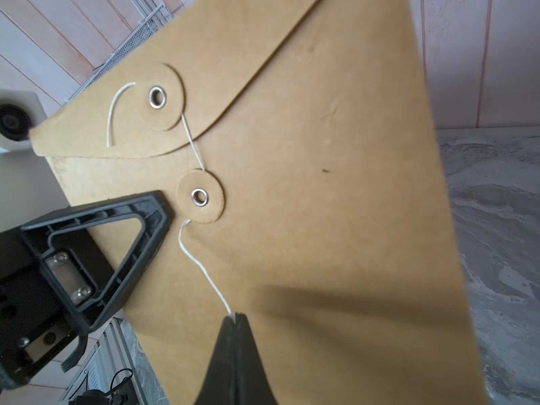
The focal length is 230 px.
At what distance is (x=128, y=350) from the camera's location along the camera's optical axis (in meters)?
0.555

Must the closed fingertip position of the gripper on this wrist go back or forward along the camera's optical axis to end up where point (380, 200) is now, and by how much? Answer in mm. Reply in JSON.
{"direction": "back", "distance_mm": 17}

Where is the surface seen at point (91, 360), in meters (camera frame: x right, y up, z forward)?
(-0.529, -0.438, 0.601)

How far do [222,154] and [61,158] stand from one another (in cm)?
8.8

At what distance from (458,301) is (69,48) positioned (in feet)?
2.513

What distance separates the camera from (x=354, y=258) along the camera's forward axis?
85 millimetres

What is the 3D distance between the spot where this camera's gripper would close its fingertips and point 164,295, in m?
0.045

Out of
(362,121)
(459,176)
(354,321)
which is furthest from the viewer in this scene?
(459,176)

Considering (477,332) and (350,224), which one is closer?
(350,224)

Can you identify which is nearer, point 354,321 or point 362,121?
point 362,121

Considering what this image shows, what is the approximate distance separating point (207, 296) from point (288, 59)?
0.097 meters

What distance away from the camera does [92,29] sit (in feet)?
1.619

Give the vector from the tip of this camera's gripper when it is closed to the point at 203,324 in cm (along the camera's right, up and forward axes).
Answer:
(-2.0, -0.8, 1.7)

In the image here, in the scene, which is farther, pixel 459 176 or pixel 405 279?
pixel 459 176

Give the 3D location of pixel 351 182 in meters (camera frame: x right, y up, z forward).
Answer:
(0.025, 0.006, 0.078)

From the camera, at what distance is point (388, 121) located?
70 millimetres

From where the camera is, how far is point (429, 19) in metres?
0.393

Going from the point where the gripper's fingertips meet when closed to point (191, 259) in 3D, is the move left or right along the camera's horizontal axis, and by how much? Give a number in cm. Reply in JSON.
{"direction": "left", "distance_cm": 2.3}

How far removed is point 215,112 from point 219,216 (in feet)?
0.123

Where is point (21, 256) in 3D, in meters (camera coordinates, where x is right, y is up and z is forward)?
(-0.119, -0.024, 0.091)

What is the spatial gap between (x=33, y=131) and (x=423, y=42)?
0.537 meters

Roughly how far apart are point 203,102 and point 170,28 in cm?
2.5

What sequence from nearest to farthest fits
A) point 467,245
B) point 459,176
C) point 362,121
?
point 362,121
point 467,245
point 459,176

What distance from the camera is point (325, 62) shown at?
0.225ft

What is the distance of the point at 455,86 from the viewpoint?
0.448 metres

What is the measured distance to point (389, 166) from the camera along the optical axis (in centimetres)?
7.4

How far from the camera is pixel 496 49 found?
0.387m
